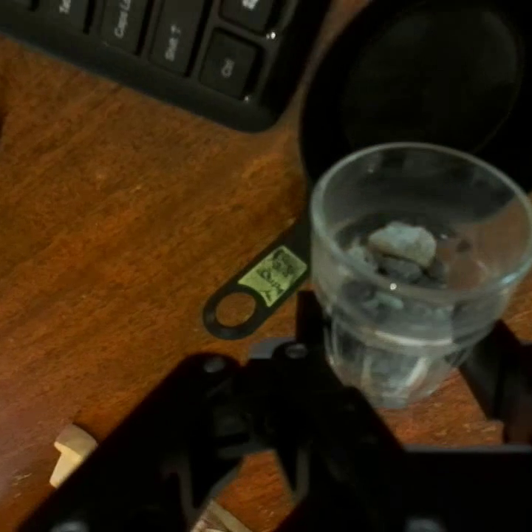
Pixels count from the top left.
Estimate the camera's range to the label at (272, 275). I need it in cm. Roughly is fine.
21
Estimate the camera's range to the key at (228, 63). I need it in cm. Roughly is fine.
19
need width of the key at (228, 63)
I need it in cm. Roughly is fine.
2
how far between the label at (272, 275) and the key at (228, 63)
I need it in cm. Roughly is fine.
8
